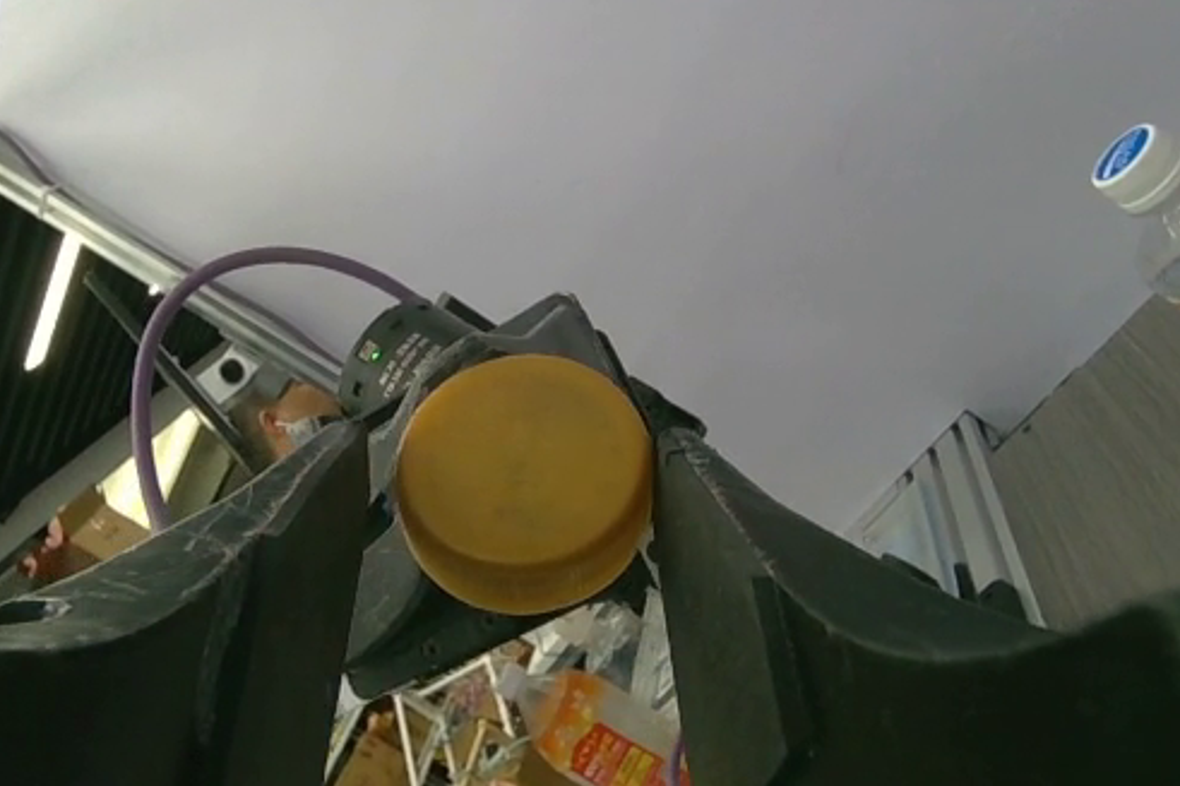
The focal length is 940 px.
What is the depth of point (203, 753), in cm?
7.5
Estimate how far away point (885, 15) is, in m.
0.676
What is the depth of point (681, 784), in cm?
80.1
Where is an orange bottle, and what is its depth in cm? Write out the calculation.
Pixel: (609, 743)
Opposite edges: (503, 679), (664, 775)
Size in the image = √((664 - 503)² + (775 - 679)²) = 187 px
Physical size ≈ 15.8 cm
Distance from the camera = focal length · physical size / size in the image = 940 · 15.8 / 187 = 79.4 cm
